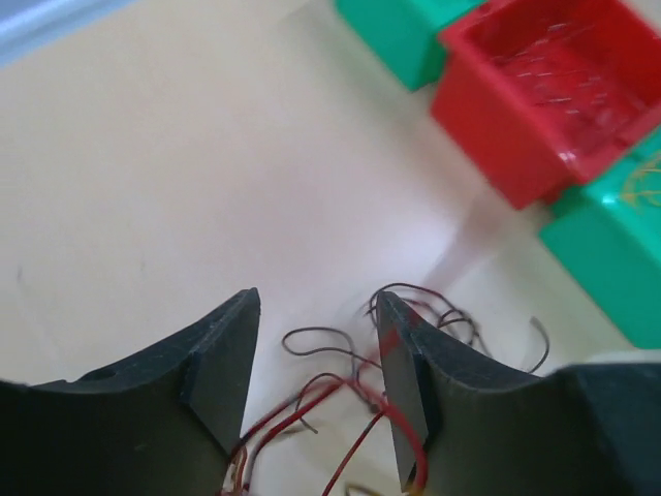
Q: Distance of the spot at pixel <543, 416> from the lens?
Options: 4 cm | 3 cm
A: 4 cm
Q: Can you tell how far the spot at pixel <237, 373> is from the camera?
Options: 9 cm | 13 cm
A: 13 cm
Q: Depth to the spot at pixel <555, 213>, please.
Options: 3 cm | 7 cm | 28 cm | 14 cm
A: 28 cm
